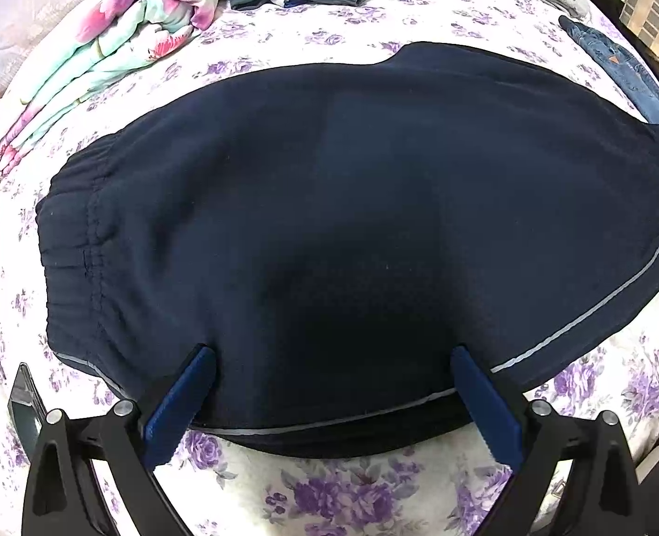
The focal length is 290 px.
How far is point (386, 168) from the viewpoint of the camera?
4.86 inches

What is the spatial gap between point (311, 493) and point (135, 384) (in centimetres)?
9.4

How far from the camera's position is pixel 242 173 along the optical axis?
0.396 ft

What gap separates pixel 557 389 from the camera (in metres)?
0.109

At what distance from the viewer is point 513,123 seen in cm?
13.9

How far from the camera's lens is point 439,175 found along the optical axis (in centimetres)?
12.4

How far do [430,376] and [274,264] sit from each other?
7.8 cm

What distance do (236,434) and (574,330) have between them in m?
0.172

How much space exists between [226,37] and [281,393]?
337 millimetres

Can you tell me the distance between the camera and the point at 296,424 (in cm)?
10.5

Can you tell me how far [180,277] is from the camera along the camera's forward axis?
11.3cm

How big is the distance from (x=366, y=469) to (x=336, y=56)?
0.948 ft

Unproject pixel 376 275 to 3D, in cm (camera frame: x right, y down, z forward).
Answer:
(1.9, 0.3, 11.4)

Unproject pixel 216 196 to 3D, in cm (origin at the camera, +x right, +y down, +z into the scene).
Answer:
(-5.0, -3.2, 11.8)

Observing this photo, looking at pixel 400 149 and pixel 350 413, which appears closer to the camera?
pixel 350 413

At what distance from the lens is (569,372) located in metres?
0.111

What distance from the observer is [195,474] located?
10.6cm

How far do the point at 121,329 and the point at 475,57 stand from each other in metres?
0.315

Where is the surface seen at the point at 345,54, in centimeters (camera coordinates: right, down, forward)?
(1.4, -18.8, 20.2)
